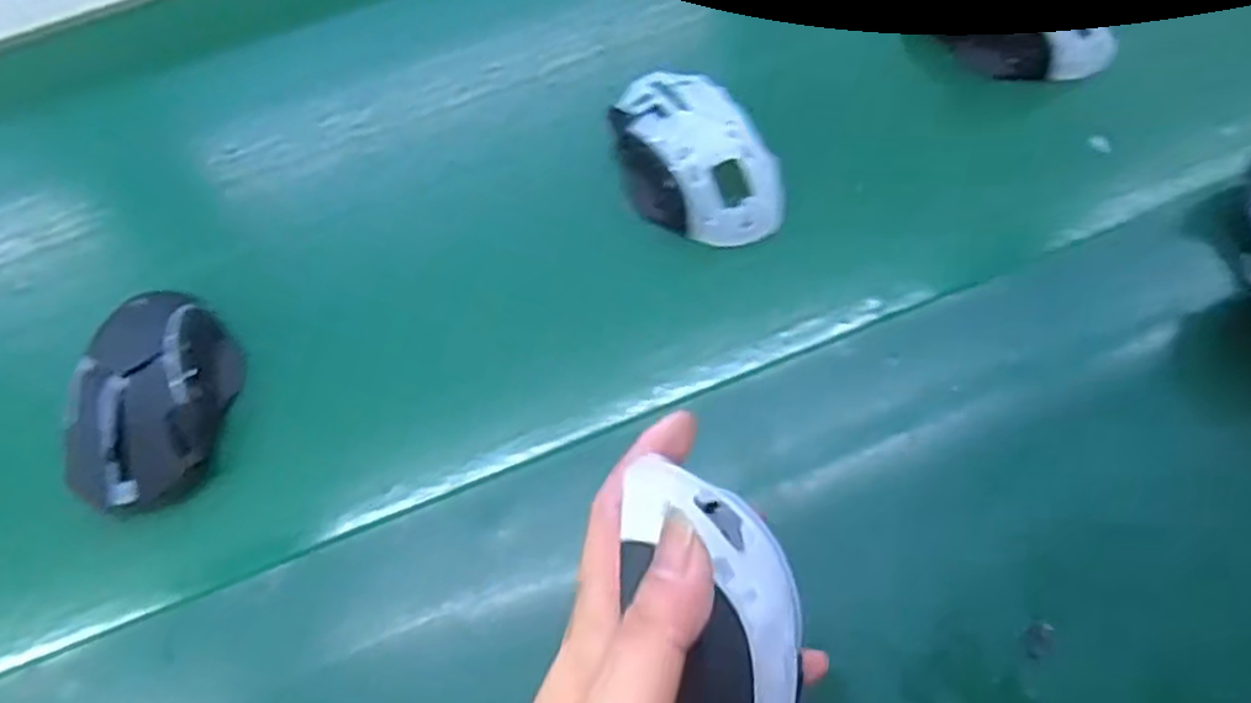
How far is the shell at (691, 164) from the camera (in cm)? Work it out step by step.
Edges: (617, 158), (777, 158)
Real size ≈ 8.7 cm
Apparent size = 777 − 617 = 160 px
Focal length ≈ 830 px
Distance = focal length × real size ÷ apparent size = 830 × 8.7 ÷ 160 = 45.1 cm
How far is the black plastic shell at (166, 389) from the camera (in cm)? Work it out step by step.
Edges: (155, 290), (155, 509)
Real size ≈ 10.5 cm
Apparent size = 509 − 290 = 219 px
Distance = focal length × real size ÷ apparent size = 830 × 10.5 ÷ 219 = 39.8 cm
